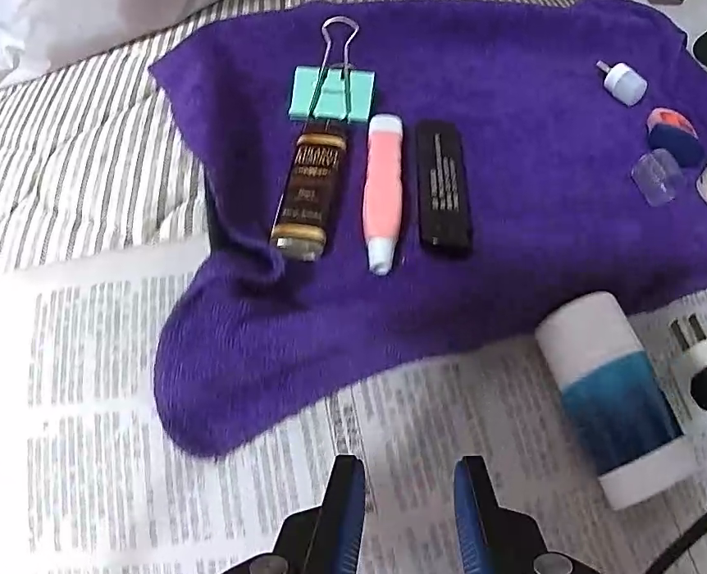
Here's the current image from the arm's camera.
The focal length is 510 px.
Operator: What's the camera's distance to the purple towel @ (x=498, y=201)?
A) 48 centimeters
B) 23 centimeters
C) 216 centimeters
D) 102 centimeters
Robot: B) 23 centimeters
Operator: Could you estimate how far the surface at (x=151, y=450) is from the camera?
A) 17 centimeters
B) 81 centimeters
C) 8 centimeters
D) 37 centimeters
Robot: A) 17 centimeters
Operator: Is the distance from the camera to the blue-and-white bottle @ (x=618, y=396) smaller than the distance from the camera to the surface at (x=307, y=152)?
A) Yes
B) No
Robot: A) Yes
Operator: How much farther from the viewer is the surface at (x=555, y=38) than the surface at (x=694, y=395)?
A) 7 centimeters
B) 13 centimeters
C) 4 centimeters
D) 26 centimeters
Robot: B) 13 centimeters
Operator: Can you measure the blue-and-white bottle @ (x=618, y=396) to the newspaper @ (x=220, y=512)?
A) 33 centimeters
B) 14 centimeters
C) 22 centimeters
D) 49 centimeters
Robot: B) 14 centimeters
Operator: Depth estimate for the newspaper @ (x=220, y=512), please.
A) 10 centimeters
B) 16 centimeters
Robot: B) 16 centimeters
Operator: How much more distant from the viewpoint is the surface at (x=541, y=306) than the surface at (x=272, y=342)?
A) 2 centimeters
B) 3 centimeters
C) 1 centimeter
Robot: B) 3 centimeters
